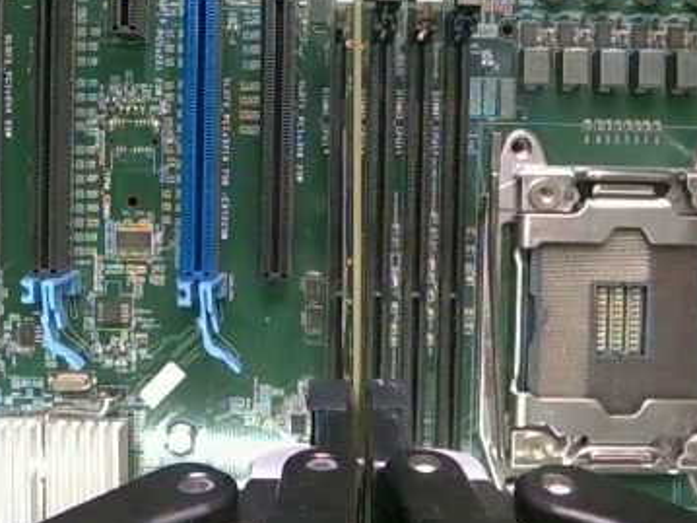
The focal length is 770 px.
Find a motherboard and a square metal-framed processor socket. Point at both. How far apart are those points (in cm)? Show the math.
Motherboard: at (311, 92), depth ≈ 21.1 cm
Square metal-framed processor socket: at (622, 282), depth ≈ 20.9 cm
Offset in the image plane ≈ 10.0 cm
Depth offset = 21.1 - 20.9 = 0.2 cm
Distance = √(offset in the image plane² + depth offset²) = √(10.0² + 0.2²) = 10.0 cm
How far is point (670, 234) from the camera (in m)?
0.206
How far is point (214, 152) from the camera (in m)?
0.206
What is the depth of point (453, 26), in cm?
20.3
